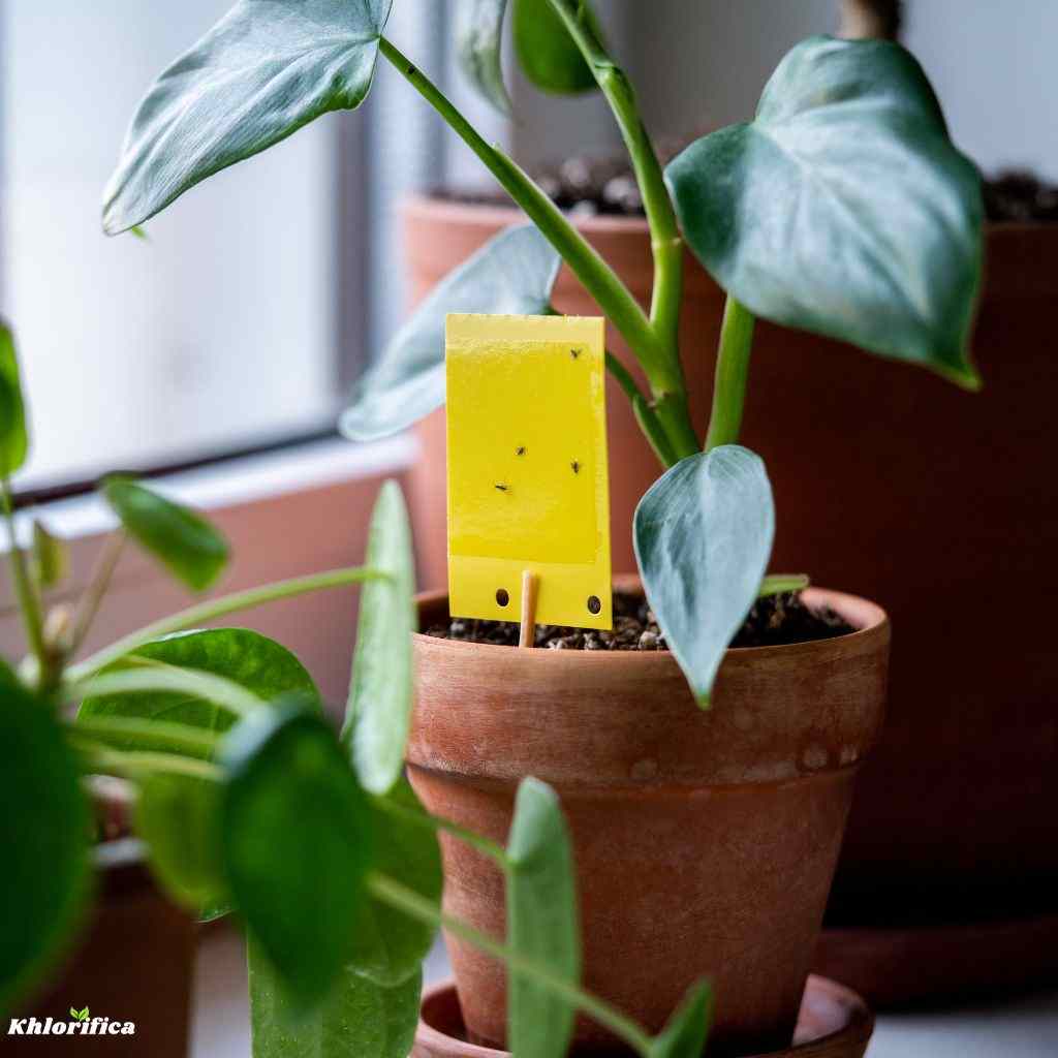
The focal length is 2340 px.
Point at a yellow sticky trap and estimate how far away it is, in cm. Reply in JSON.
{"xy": [527, 467], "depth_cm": 64.3}
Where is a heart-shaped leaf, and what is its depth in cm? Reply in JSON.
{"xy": [843, 206], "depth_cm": 53.1}
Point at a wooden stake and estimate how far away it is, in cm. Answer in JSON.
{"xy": [528, 608], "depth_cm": 64.6}
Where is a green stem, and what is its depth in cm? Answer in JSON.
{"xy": [550, 227], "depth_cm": 65.5}
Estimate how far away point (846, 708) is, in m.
0.63
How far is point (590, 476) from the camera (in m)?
0.63
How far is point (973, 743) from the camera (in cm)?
80.9
